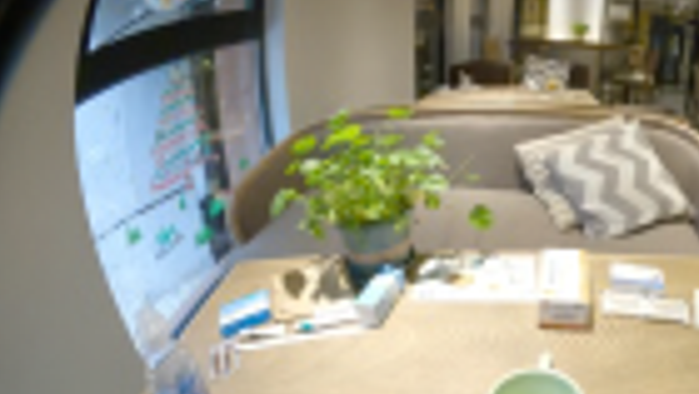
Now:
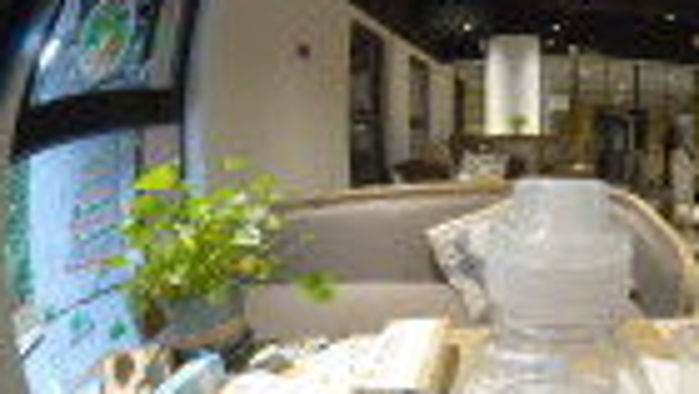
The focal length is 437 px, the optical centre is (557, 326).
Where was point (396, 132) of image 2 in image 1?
[458, 32]
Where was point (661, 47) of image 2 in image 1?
out of view
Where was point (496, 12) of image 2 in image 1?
out of view
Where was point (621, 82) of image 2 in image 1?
out of view
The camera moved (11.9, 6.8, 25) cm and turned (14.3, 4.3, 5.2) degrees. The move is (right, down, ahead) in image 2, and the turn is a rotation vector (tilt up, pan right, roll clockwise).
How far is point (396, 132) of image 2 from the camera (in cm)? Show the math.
In image 1: (458, 32)
Lens distortion: too large to triangulate
Depth ≈ 433.8 cm
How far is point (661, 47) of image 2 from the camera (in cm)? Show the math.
In image 1: out of view, so can't triangulate
Depth ≈ 501.4 cm
